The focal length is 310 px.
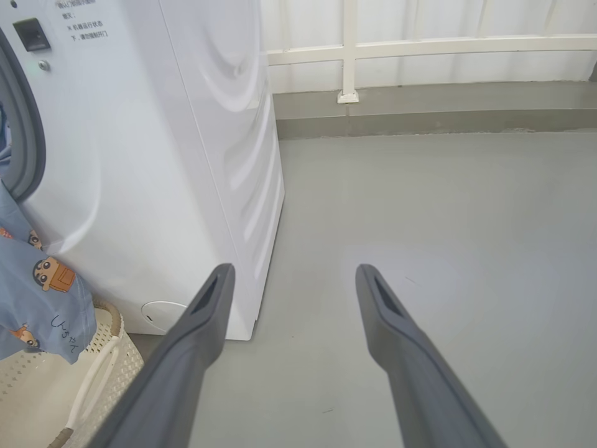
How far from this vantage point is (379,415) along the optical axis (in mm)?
383

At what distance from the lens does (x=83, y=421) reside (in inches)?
11.98

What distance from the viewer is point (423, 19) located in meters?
0.893

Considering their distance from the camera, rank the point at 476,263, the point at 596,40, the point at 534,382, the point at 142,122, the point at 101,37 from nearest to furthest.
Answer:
the point at 101,37, the point at 142,122, the point at 534,382, the point at 476,263, the point at 596,40

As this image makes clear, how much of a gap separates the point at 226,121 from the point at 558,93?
110.6 centimetres

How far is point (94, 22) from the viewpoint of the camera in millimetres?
188

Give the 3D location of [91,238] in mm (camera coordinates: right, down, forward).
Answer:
(-235, 17, 332)

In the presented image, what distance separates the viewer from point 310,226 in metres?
0.680

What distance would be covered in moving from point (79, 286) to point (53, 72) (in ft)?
0.851

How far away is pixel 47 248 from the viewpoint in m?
0.367

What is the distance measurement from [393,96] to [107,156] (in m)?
0.983

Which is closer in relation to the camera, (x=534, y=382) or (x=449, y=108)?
(x=534, y=382)

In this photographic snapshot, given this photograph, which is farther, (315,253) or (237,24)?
(315,253)

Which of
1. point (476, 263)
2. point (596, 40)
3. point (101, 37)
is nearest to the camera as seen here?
point (101, 37)

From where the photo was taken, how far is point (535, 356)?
41.9 centimetres

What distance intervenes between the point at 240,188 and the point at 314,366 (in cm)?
27.5

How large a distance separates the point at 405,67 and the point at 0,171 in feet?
3.662

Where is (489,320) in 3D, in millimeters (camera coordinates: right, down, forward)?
(289, 146, 467)

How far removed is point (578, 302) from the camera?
0.473 metres

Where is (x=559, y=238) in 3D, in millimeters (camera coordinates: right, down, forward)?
(490, 26, 577)

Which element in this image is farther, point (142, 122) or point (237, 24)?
point (237, 24)

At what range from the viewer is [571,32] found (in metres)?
0.890

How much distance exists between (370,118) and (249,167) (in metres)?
0.616
